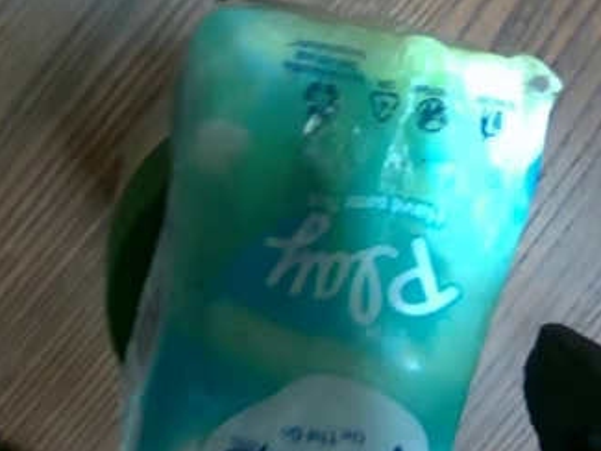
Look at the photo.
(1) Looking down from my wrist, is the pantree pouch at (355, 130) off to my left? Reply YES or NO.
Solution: NO.
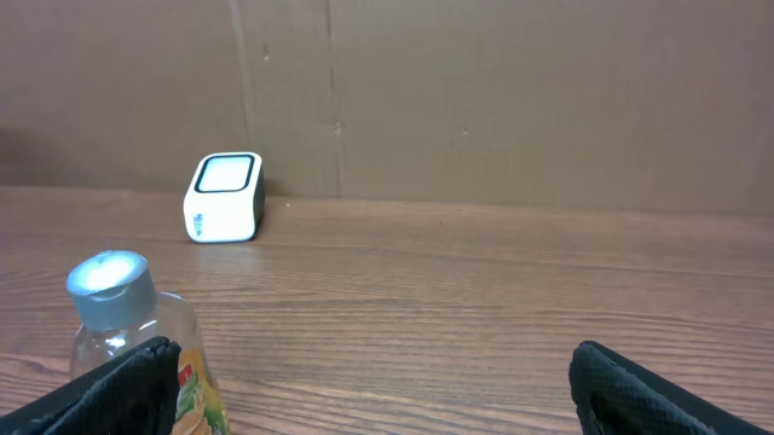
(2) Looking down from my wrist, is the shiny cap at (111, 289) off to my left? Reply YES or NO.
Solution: YES.
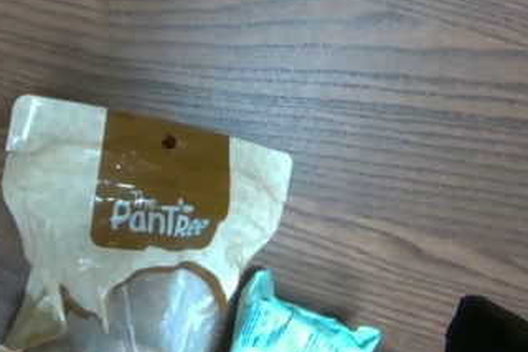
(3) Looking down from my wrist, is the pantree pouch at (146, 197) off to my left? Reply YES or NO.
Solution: YES.
